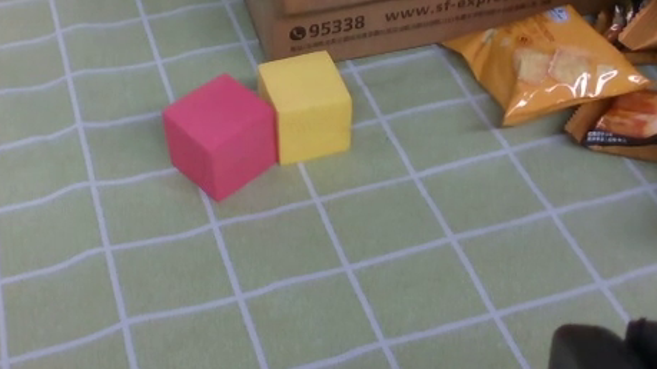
Input: Can you estimate how far the green checked cloth located at (37, 245) is from the pink cube located at (219, 136)?
[A] 1.9 inches
[B] 3.8 inches
[C] 7.7 inches
[D] 0.9 inches
Output: [B]
Input: Depth of the pink cube located at (219, 136) from the viewer?
[A] 9.8 inches
[B] 36.9 inches
[C] 23.7 inches
[D] 15.2 inches
Output: [D]
Input: will need to grip the yellow cube located at (307, 105), how wide is it
[A] 1.4 inches
[B] 0.7 inches
Output: [A]
